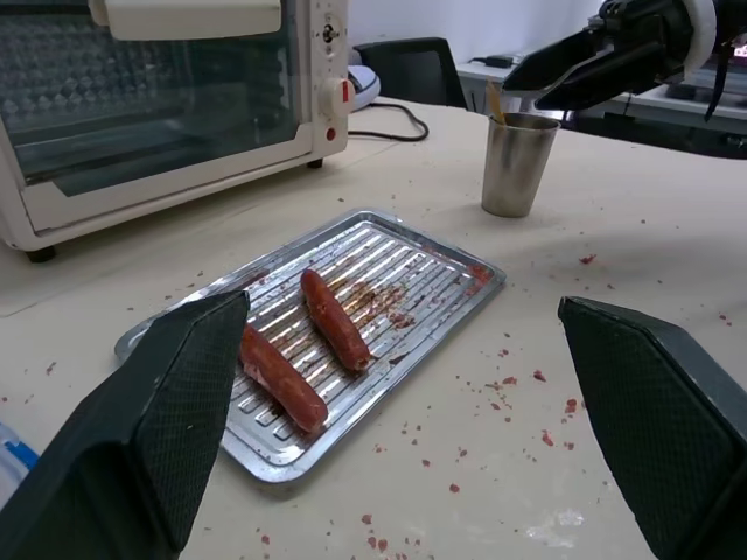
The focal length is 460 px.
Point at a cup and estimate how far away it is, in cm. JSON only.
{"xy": [516, 163], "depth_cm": 40.5}
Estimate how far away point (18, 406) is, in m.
0.228
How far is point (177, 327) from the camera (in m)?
0.074
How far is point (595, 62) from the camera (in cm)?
30.2
